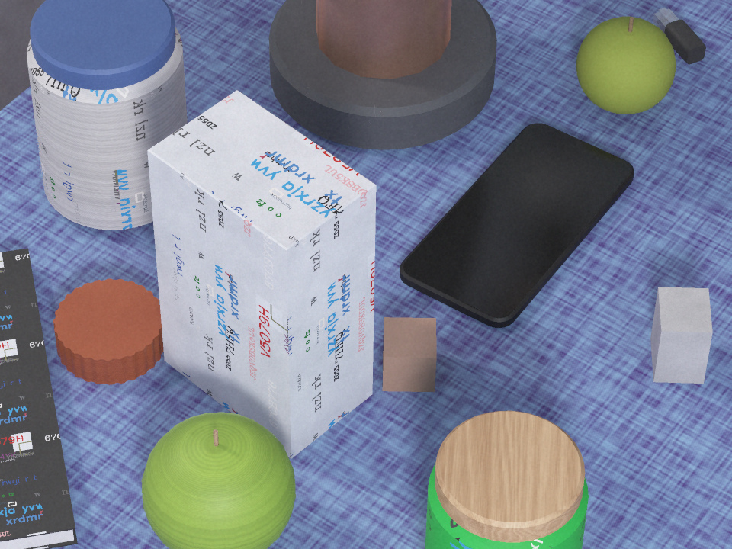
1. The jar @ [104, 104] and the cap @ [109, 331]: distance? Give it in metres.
approx. 0.13 meters
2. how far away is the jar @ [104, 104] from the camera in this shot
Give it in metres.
approx. 1.30 meters
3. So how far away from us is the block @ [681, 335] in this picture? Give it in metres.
approx. 1.27 meters
